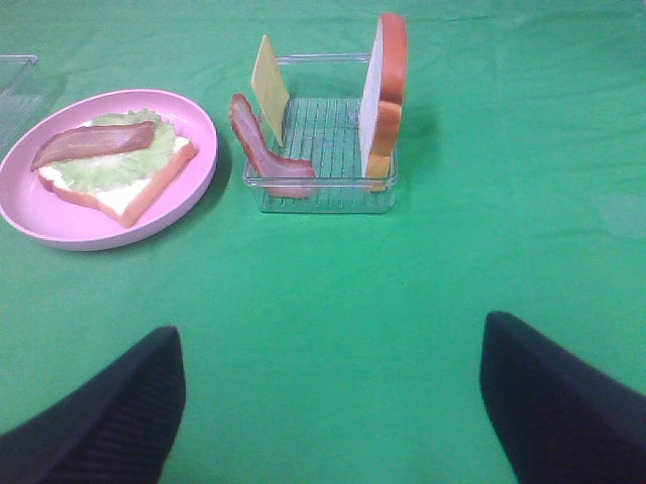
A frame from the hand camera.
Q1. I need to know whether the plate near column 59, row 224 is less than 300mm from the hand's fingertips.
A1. Nope.

